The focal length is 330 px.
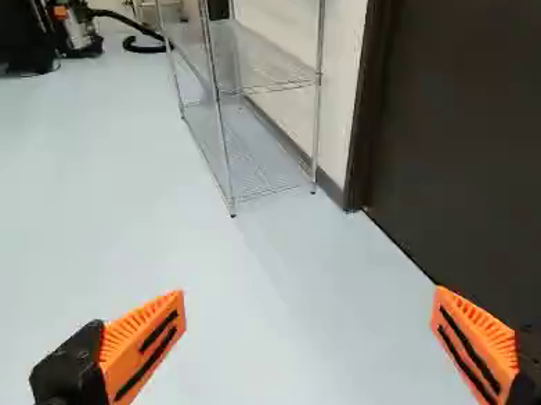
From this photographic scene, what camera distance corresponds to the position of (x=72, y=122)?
2339 mm

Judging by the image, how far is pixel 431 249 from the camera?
1.062 meters

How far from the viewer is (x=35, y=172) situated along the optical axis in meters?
1.837

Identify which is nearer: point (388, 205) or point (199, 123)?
point (388, 205)

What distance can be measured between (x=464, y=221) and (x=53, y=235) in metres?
1.520

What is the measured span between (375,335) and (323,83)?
0.924 m

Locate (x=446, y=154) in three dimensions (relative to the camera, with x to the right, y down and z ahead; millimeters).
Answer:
(493, -137, 888)

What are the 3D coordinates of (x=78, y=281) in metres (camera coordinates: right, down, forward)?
(-0.667, 0.276, 1.191)

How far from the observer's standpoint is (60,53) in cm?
371.7

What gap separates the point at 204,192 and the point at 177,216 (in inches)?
7.50

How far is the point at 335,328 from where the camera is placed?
3.191 ft

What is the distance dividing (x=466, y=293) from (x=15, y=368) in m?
1.336

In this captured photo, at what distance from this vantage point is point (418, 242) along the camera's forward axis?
43.92 inches

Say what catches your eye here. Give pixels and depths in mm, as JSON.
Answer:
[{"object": "door", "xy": [538, 85], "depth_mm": 616}]

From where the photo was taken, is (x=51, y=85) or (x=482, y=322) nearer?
(x=482, y=322)

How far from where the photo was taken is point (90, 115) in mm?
2420

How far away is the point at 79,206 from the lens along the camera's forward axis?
155.6cm

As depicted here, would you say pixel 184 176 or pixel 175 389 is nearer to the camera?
pixel 175 389
